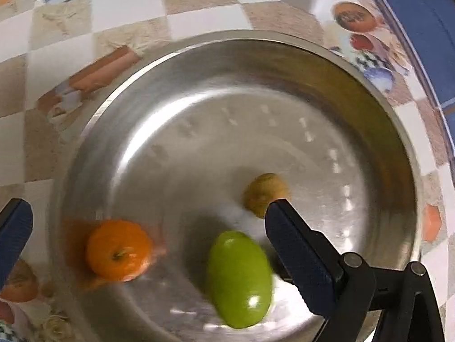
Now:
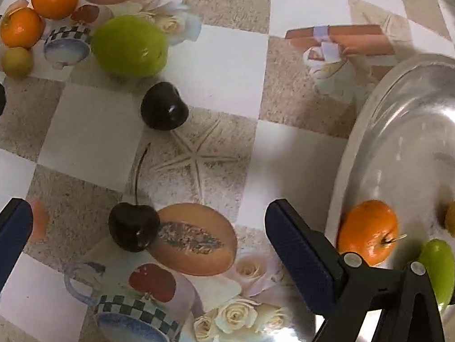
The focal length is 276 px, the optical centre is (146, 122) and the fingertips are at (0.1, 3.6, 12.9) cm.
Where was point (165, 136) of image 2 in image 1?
out of view
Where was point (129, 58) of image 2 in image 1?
out of view
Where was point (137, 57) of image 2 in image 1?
out of view
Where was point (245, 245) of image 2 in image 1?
[39, 275]
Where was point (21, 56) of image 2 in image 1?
out of view
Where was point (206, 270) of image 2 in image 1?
[25, 297]
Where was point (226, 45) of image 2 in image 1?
out of view
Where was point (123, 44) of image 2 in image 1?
out of view
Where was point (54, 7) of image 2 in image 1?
out of view
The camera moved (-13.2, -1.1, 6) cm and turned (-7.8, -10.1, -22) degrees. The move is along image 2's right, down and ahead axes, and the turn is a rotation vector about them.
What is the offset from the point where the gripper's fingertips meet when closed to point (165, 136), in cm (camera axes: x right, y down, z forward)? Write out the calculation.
In image 1: out of view, so can't triangulate
Depth by eye ≈ 16.4 cm
Right of the camera = (x - centre x) × depth / focal length = (165 - 146) × 16.4 / 276 = 1.1 cm
Down from the camera = (y - centre y) × depth / focal length = (136 - 122) × 16.4 / 276 = 0.8 cm
From the fingertips = (right, down, depth) - fingertips = (1.1, 0.8, 16.4) - (0.1, 3.6, 12.9) = (1.0, -2.8, 3.5) cm
Between the fingers? no
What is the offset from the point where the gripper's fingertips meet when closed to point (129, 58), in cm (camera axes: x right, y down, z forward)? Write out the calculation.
In image 1: out of view, so can't triangulate
Depth by eye ≈ 15.5 cm
Right of the camera = (x - centre x) × depth / focal length = (129 - 146) × 15.5 / 276 = -1.0 cm
Down from the camera = (y - centre y) × depth / focal length = (58 - 122) × 15.5 / 276 = -3.6 cm
From the fingertips = (right, down, depth) - fingertips = (-1.0, -3.6, 15.5) - (0.1, 3.6, 12.9) = (-1.1, -7.2, 2.6) cm
Between the fingers? no
